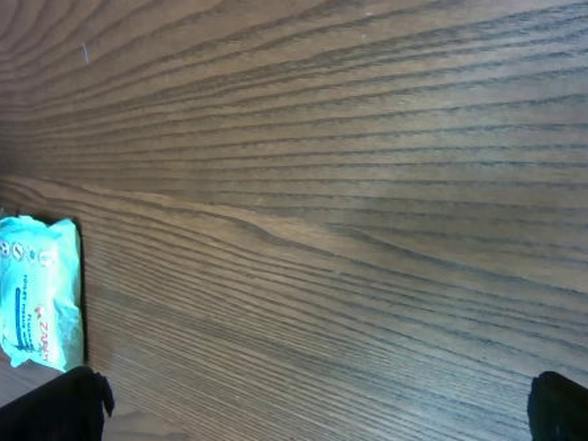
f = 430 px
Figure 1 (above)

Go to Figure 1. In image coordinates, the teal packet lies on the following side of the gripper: left.
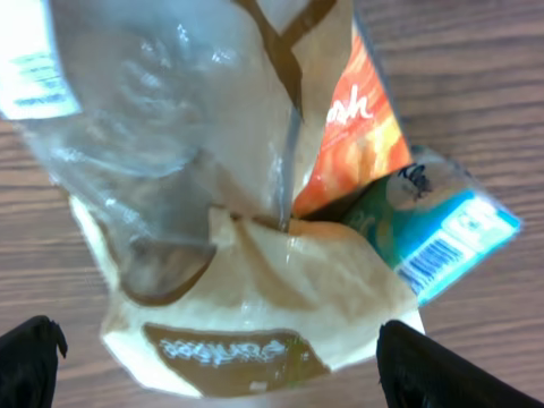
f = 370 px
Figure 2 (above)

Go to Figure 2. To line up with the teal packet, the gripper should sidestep right.
